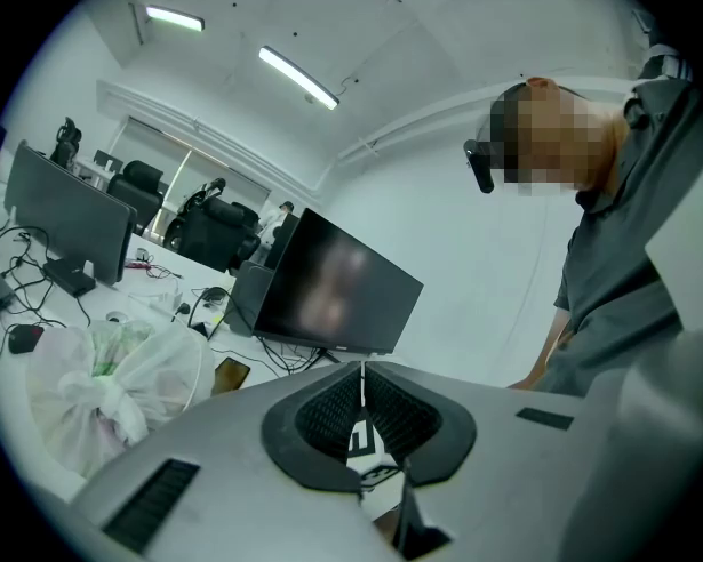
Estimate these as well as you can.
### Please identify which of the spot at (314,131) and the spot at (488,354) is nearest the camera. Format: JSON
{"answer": "spot at (488,354)"}

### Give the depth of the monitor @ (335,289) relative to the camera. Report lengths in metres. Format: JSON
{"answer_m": 0.517}

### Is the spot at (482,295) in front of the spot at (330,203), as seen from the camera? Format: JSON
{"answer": true}

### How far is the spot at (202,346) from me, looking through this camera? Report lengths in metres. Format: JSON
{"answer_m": 0.262}

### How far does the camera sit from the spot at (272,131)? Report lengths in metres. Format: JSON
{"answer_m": 2.122}

